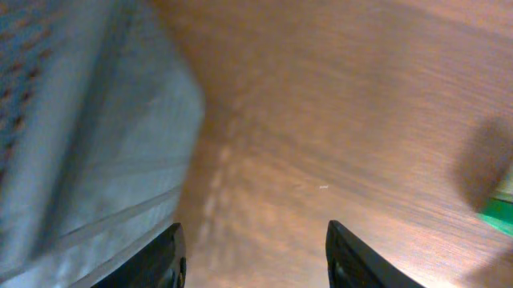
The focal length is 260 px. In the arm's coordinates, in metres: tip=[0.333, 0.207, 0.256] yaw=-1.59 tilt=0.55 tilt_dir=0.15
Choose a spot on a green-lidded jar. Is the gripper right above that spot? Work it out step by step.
Green-lidded jar: at (495, 214)
Spot straight below the gripper: (276, 185)
Gap right in the image ~ 0.248 m
Gap up in the image ~ -0.026 m
Image right, in the arm's axes = (cos(yaw), sin(yaw)) = (cos(-1.59), sin(-1.59)) = (-0.019, -1.000)
Image up, in the arm's axes = (-sin(yaw), cos(yaw)) = (1.000, -0.019)
Move = gap right * image right + gap up * image up = 0.248 * (-0.019, -1.000) + (-0.026) * (1.000, -0.019) = (-0.031, -0.248) m
Goal = tip + move = (0.333, 0.207) + (-0.031, -0.248) = (0.302, -0.041) m
Length of the move = sqrt((-0.031)**2 + (-0.248)**2) = 0.250 m
Lined up (within 0.02 m)? 0.250 >= 0.02, so no
